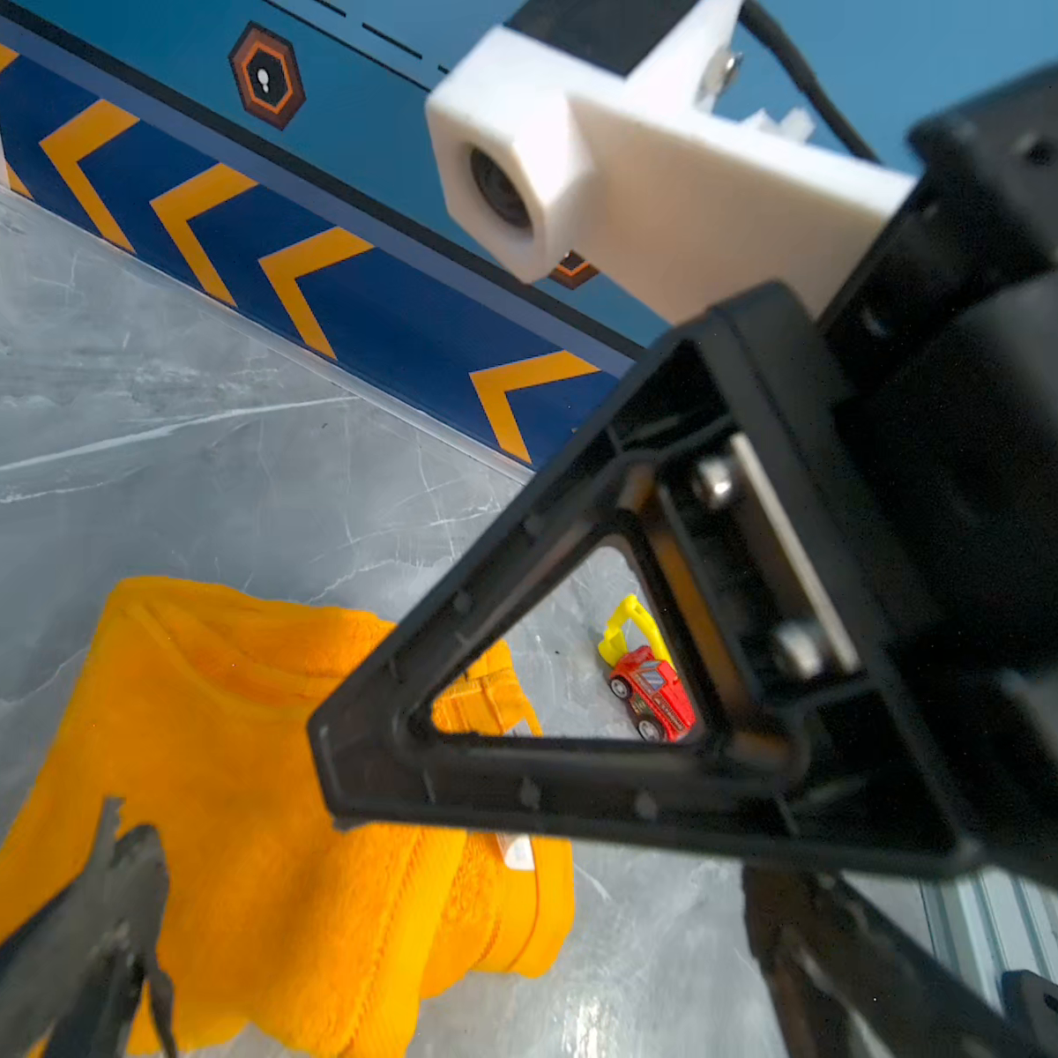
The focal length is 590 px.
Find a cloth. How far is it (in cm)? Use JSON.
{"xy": [316, 927], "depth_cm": 14.7}
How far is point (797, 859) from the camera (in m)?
0.068
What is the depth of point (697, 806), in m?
0.075
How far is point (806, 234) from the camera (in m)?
0.087
